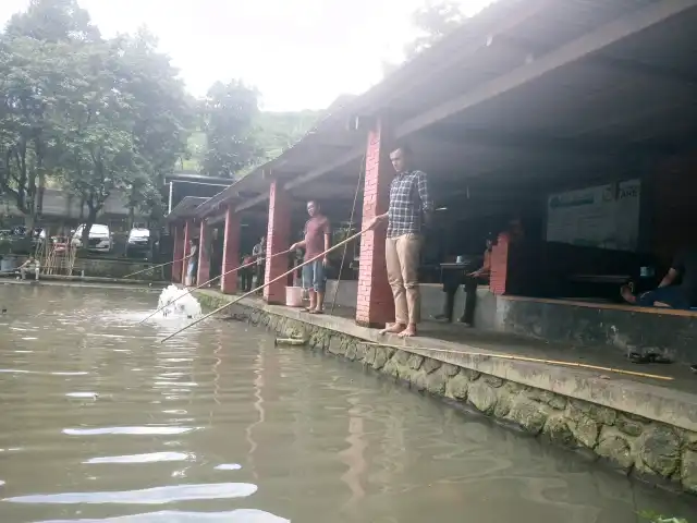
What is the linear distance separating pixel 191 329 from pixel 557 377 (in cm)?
668

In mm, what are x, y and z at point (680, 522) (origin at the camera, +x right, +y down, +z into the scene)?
(1403, 1103, 2678)

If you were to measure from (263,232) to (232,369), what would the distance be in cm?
1655

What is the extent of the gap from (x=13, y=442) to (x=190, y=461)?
1037 millimetres

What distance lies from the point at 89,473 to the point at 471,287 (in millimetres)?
5928

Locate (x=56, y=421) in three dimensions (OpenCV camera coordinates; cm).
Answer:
(-185, 101, 401)

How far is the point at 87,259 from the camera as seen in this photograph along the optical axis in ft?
79.5

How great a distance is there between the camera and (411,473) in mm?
3445

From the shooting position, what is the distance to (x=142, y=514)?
2646mm

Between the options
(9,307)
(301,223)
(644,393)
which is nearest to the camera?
(644,393)

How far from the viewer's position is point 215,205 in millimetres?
15609

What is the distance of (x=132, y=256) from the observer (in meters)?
28.9

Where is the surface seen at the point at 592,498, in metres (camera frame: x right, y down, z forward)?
(1.24, 1.20, 3.21)

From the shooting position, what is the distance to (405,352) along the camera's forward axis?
20.0 ft

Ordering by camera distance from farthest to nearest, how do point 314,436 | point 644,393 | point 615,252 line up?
point 615,252 > point 314,436 > point 644,393

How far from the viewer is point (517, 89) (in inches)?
215

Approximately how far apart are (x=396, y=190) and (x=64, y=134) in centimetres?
1991

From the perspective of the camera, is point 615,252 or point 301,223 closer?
point 615,252

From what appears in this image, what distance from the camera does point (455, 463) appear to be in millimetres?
3672

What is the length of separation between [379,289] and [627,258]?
375 centimetres

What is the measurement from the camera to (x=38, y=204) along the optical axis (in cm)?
2578

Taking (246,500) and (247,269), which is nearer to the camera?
(246,500)

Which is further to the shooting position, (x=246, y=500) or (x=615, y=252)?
(x=615, y=252)
